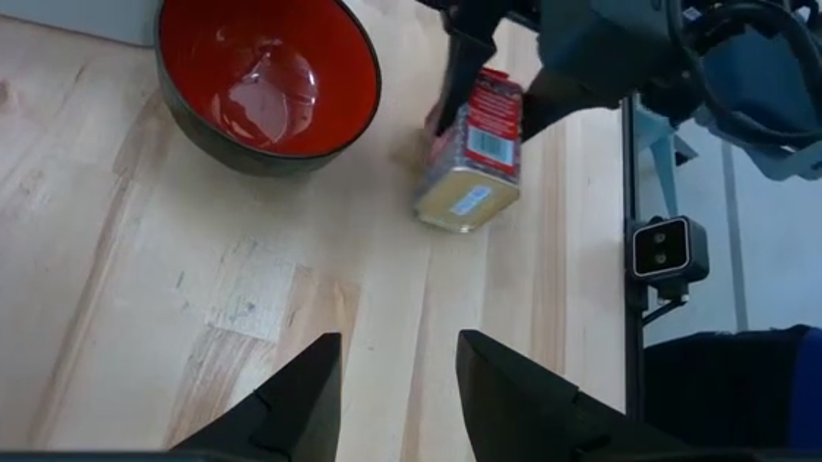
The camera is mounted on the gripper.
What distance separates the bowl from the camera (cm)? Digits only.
27.0
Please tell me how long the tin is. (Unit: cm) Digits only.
10.3
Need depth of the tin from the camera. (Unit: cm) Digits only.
27.1
